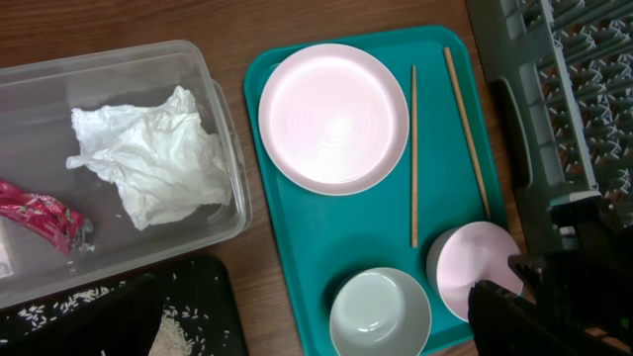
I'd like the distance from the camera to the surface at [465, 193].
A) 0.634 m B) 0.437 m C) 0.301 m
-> B
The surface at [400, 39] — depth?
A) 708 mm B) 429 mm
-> B
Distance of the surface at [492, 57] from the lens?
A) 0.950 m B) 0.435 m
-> B
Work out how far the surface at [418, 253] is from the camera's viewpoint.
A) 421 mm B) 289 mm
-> A
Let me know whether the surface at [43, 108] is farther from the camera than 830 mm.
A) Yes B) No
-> B
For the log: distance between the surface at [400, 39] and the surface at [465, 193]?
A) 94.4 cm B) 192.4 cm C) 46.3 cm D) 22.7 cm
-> D
